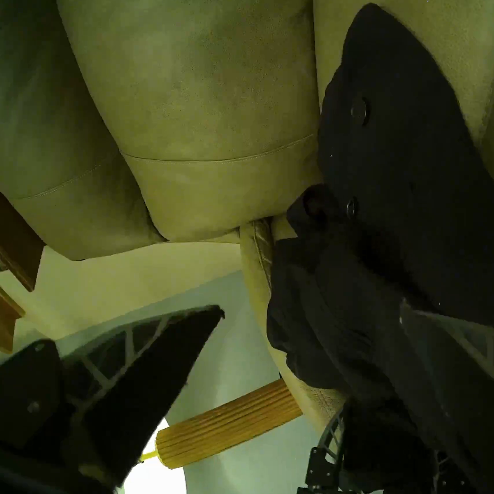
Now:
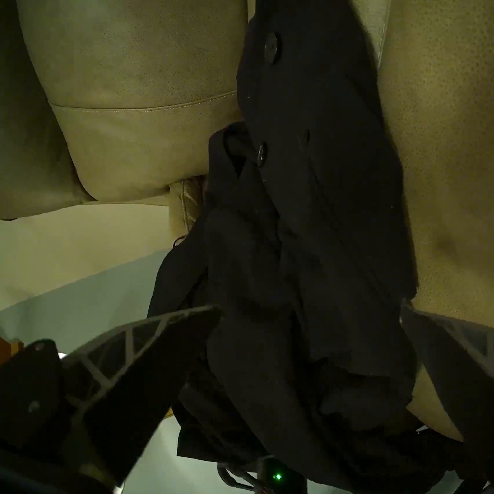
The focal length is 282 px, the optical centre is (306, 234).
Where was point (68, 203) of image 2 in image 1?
[141, 244]
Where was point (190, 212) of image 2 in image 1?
[265, 253]
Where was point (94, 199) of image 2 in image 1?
[166, 240]
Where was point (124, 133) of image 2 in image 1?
[202, 183]
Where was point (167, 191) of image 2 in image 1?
[237, 230]
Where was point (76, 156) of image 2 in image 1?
[151, 203]
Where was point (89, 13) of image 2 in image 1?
[163, 69]
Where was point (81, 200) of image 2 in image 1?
[154, 242]
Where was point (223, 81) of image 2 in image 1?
[294, 130]
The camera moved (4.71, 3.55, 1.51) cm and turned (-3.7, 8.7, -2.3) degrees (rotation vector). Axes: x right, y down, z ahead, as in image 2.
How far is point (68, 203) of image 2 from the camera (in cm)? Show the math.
Match in image 1: (141, 244)
Lens distortion: too large to triangulate
Estimated depth ≈ 53.0 cm
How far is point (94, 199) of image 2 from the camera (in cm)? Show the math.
Match in image 1: (166, 240)
Lens distortion: too large to triangulate
Estimated depth ≈ 56.4 cm
